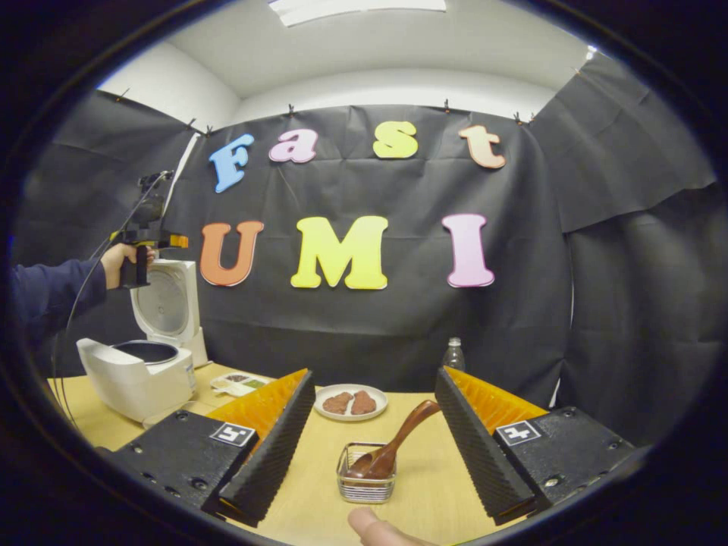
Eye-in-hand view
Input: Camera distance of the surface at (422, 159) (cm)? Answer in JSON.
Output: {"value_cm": 92.5}
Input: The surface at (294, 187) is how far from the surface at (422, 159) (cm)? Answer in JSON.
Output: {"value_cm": 55.6}
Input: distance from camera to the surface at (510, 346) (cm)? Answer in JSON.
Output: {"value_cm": 75.7}
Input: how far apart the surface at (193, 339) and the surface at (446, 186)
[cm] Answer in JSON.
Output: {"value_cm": 116.3}
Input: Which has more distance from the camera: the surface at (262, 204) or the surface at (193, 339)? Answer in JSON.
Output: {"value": "surface at (262, 204)"}
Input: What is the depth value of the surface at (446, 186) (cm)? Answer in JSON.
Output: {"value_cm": 88.5}
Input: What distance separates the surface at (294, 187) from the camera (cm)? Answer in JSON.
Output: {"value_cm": 95.3}
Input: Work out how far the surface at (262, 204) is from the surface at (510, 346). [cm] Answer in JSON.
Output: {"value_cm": 118.5}
